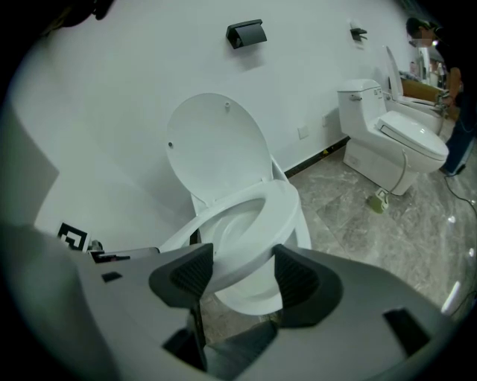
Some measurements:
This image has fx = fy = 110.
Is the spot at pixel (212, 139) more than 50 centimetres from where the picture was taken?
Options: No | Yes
No
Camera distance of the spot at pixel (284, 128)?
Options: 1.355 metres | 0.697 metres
0.697 metres
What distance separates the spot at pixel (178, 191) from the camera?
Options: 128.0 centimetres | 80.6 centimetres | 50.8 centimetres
80.6 centimetres
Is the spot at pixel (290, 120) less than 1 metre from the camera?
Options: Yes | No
Yes
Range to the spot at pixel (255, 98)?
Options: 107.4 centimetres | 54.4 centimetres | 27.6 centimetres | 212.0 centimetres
54.4 centimetres
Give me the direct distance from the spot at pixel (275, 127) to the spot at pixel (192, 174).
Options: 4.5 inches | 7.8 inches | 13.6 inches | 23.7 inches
23.7 inches
